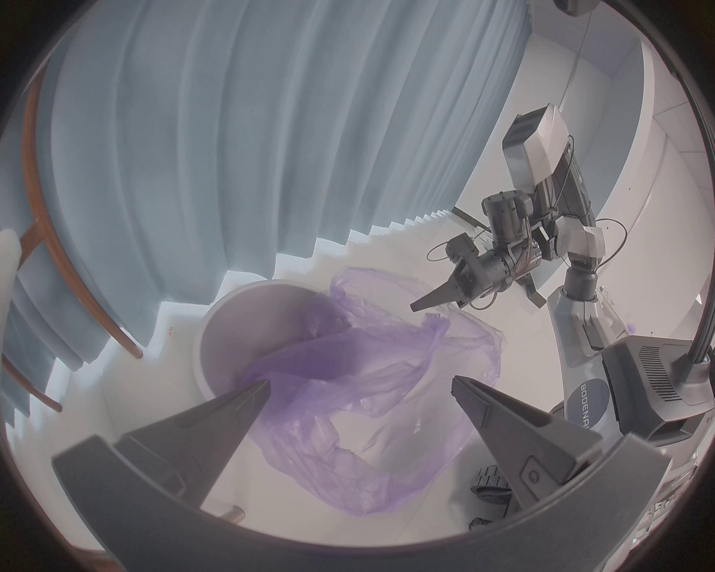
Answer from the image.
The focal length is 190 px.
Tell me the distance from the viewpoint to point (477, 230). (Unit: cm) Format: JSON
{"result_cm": 186.8}
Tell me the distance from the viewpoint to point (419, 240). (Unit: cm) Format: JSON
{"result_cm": 120.8}
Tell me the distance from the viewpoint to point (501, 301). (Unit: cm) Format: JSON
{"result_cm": 102.2}
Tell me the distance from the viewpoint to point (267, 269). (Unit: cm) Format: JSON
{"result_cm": 54.9}
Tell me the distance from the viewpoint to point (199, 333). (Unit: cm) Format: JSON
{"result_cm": 19.7}
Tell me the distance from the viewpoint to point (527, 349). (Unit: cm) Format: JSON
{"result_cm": 79.5}
